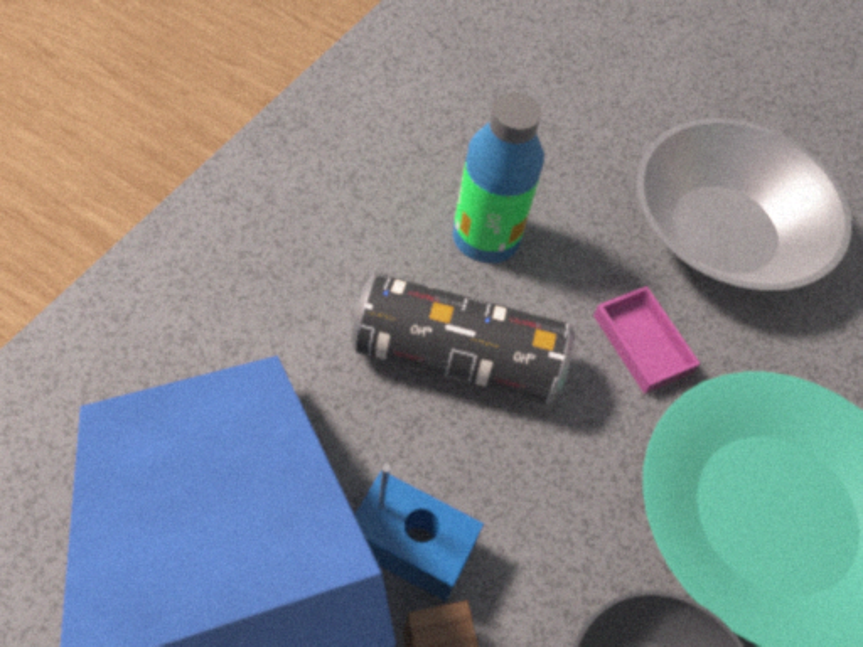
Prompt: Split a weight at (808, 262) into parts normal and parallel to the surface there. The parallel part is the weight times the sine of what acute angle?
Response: 49°

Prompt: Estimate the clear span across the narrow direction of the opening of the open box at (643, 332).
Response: 3.6 cm

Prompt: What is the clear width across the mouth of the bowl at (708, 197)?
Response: 14.4 cm

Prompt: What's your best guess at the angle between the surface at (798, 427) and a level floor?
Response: 24°

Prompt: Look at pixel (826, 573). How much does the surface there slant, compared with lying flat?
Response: 0°

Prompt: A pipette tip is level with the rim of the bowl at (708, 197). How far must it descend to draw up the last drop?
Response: 3.5 cm

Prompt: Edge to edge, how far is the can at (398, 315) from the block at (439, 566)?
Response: 7.6 cm

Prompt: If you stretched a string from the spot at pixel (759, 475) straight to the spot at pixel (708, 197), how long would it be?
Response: 22.2 cm

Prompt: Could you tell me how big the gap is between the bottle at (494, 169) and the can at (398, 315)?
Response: 5.3 cm

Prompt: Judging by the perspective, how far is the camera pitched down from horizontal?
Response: 59°

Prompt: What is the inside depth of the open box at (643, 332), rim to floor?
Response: 1.2 cm

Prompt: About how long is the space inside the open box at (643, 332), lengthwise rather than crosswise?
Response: 6.1 cm

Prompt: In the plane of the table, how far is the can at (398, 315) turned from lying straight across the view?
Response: 14°

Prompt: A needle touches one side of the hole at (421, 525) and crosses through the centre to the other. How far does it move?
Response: 2.0 cm

